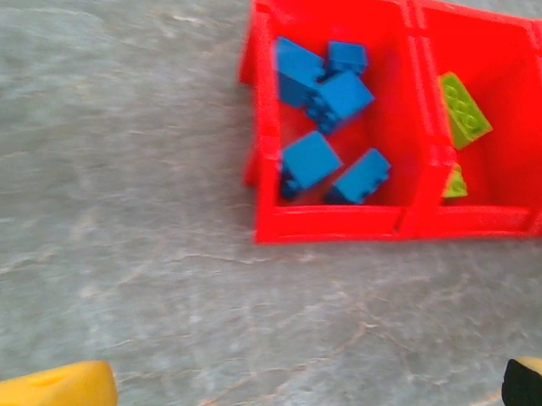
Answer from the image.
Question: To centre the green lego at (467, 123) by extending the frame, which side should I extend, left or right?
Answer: Right.

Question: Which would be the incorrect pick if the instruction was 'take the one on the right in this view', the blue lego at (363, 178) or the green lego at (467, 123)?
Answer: The blue lego.

